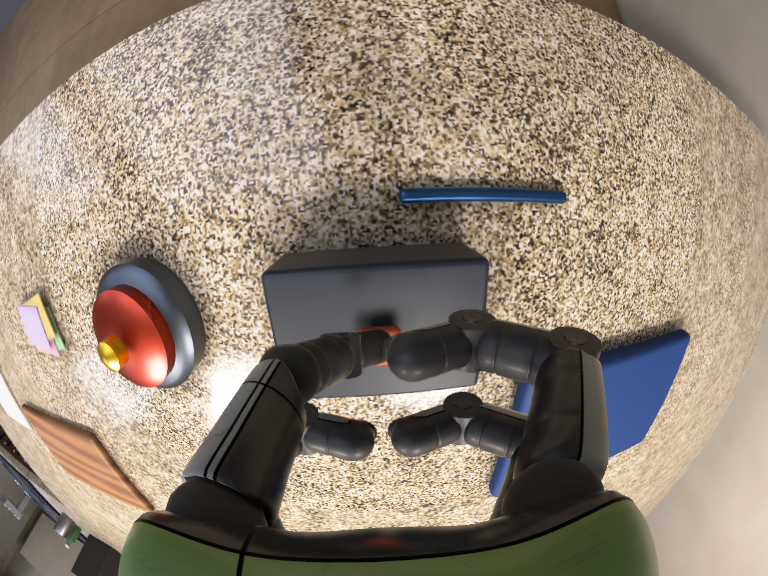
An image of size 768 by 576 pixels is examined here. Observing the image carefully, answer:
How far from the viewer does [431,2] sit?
0.142m

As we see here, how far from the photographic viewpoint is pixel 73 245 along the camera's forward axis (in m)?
0.180

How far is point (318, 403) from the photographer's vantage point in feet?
0.810

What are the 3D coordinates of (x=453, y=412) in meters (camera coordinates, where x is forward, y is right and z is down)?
(0.102, 0.026, 0.046)

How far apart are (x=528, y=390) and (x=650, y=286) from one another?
0.607 feet

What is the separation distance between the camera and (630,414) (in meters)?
0.263

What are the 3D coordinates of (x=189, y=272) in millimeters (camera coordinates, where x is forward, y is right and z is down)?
(200, -154, -12)

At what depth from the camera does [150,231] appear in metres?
0.186

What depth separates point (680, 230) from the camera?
0.209 meters

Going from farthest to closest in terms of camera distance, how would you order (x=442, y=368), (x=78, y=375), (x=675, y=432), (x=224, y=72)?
(x=675, y=432)
(x=78, y=375)
(x=224, y=72)
(x=442, y=368)

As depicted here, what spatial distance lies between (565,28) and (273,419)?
0.312 metres

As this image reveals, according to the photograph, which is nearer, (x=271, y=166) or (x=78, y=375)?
(x=271, y=166)

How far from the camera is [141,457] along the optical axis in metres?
0.283

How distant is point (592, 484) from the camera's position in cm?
3.1

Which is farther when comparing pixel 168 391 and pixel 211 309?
pixel 168 391

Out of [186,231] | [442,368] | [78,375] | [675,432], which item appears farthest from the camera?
[675,432]

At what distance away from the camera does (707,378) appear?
314 millimetres

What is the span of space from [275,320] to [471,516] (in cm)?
42.5

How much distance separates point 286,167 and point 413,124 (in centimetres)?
9.0

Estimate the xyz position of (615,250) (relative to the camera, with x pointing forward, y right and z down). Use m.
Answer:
(0.213, 0.213, -0.034)

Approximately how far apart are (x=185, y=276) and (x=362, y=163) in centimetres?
16.3

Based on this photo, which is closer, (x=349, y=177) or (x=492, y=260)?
(x=349, y=177)

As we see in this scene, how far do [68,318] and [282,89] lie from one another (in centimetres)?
35.0
